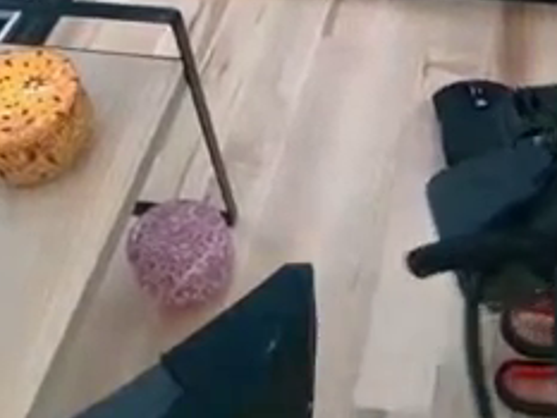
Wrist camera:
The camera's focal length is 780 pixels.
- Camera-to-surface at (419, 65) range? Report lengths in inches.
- 24.5 inches.
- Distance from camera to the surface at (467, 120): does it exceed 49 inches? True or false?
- False.
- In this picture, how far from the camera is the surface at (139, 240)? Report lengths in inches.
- 19.0 inches.
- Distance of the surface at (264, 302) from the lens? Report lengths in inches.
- 3.7 inches.
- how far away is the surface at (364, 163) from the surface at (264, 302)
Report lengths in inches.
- 18.7 inches.
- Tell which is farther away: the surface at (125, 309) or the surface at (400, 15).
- The surface at (400, 15).
